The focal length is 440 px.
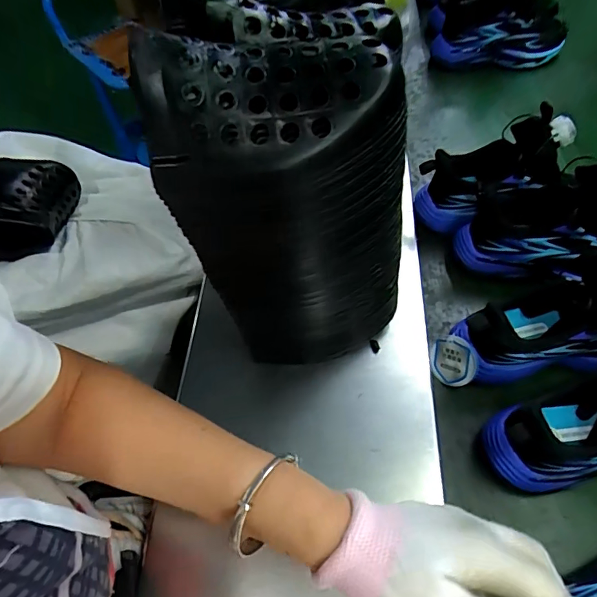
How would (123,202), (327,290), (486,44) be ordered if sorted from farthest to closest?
1. (486,44)
2. (123,202)
3. (327,290)

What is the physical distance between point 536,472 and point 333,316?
0.205 meters

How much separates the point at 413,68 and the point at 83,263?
0.584m

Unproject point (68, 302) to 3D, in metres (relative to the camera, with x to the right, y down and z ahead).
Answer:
(-0.254, 0.005, 0.488)

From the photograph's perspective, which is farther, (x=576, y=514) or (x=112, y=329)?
(x=112, y=329)

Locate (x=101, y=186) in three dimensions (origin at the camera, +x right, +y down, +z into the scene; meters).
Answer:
(-0.274, -0.156, 0.613)

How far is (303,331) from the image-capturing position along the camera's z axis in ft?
1.272

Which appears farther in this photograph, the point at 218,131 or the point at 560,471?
the point at 560,471

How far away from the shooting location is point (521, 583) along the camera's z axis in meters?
0.222

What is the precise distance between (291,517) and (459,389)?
0.838ft

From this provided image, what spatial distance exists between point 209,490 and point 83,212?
45.4 centimetres

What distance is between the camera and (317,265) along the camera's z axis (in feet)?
1.029

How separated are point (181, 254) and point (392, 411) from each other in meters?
0.293

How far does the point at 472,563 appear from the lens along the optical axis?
8.56 inches

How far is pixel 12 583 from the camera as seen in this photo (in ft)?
0.513

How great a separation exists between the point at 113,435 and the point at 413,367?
0.917ft

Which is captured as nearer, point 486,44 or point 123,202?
point 123,202

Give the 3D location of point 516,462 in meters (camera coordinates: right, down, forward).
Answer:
(0.176, 0.132, 0.356)

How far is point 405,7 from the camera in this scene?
67.9 cm

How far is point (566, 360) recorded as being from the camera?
1.346 ft

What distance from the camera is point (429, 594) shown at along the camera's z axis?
0.672 ft

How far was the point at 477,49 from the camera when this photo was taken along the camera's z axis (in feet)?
2.307

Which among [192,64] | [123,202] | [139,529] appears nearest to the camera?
[192,64]
